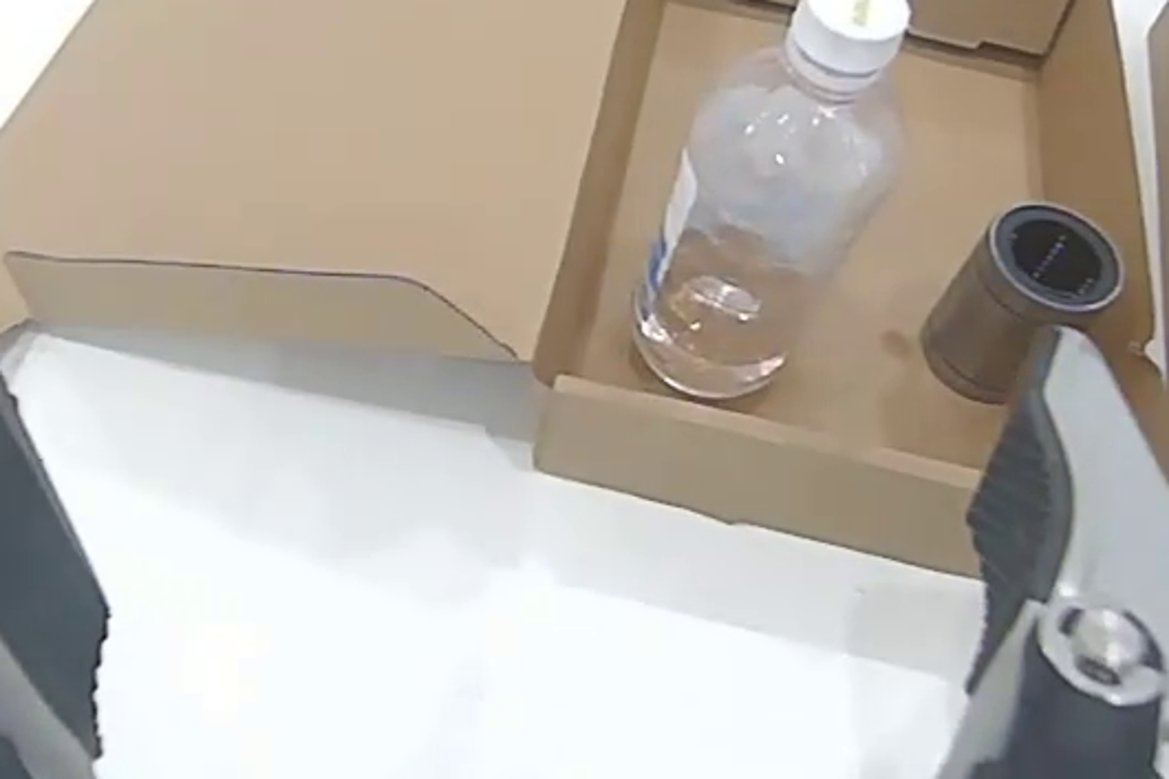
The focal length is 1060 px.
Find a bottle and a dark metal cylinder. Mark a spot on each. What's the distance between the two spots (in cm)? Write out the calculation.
Bottle: at (790, 157), depth ≈ 31.6 cm
Dark metal cylinder: at (1044, 261), depth ≈ 40.7 cm
Offset across the image ≈ 12.8 cm
Depth offset = 40.7 − 31.6 = 9.1 cm
Total distance = √(offset across the image² + depth offset²) = √(12.8² + 9.1²) = 15.7 cm
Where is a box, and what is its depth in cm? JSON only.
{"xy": [389, 91], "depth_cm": 45.2}
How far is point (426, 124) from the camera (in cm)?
43.3
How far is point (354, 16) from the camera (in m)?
0.491
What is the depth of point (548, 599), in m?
0.375
